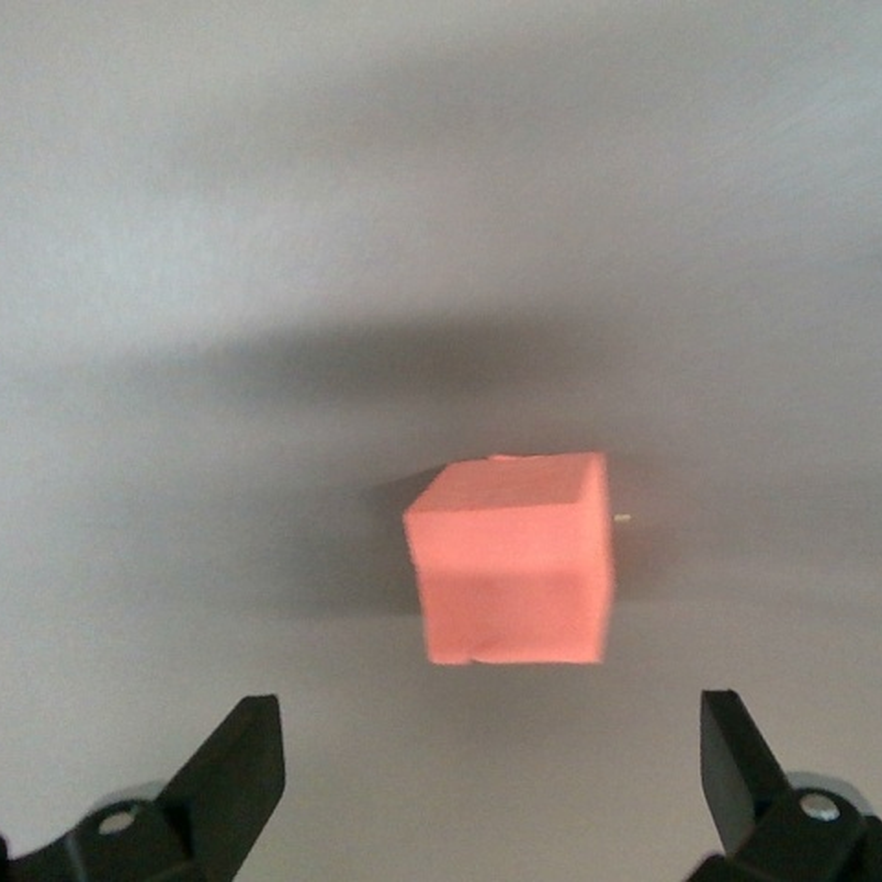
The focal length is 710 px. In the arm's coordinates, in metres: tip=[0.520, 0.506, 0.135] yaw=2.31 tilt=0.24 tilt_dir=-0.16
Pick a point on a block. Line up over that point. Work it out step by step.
Block: pixel (508, 561)
Spot straight below the gripper: (542, 578)
Error right in the image: about -0.011 m
Error up in the image: about 0.004 m
Image right, in the arm's axes = (cos(yaw), sin(yaw)) = (cos(2.31), sin(2.31)) = (-0.674, 0.739)
Image up, in the arm's axes = (-sin(yaw), cos(yaw)) = (-0.739, -0.674)
Move = error right * image right + error up * image up = -0.011 * (-0.674, 0.739) + 0.004 * (-0.739, -0.674) = (0.004, -0.011) m
Goal = tip + move = (0.520, 0.506) + (0.004, -0.011) = (0.524, 0.495) m
Length of the move = sqrt(0.004^2 + (-0.011)^2) = 0.012 m
Lined up to begin with (within 0.02 m)? 0.012 < 0.02, so yes
